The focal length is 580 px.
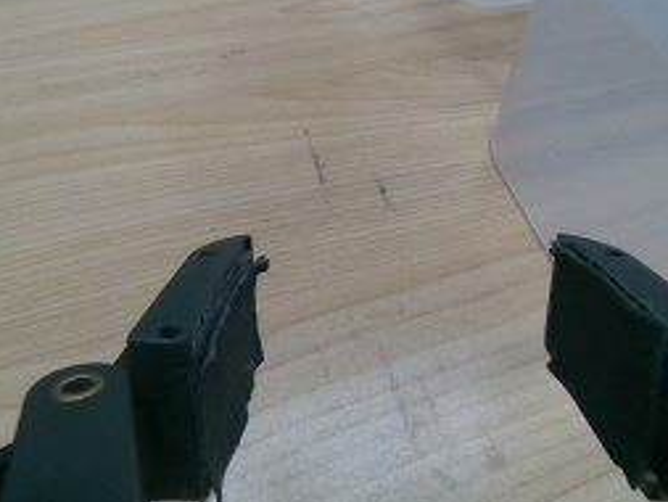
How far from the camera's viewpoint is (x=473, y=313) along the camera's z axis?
19.0 cm

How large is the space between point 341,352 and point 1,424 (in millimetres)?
102

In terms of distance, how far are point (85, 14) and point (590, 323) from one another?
27.1 cm

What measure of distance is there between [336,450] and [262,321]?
4.8cm

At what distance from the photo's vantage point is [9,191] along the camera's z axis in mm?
214

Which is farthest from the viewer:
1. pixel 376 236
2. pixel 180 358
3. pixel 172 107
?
pixel 172 107

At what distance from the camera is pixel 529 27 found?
0.18m

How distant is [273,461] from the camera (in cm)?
16.4

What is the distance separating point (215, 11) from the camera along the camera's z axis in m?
0.27

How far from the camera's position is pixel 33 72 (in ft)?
0.82

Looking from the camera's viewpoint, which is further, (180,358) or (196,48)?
(196,48)

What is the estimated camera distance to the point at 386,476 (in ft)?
0.53

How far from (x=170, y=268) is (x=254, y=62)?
109 mm

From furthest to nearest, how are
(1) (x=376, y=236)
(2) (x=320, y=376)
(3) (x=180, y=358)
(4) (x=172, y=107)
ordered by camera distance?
(4) (x=172, y=107) → (1) (x=376, y=236) → (2) (x=320, y=376) → (3) (x=180, y=358)

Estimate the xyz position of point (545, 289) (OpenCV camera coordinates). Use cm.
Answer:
(7.2, 1.3, 19.5)

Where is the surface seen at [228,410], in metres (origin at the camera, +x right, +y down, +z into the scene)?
(-0.015, 0.023, 0.083)

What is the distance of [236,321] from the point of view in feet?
0.28

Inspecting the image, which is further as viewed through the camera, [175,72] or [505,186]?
[175,72]

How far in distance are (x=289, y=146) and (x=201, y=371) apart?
6.57 inches

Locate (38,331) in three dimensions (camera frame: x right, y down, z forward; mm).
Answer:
(-94, 26, 184)

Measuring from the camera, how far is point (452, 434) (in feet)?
0.55

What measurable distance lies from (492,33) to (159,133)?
161mm
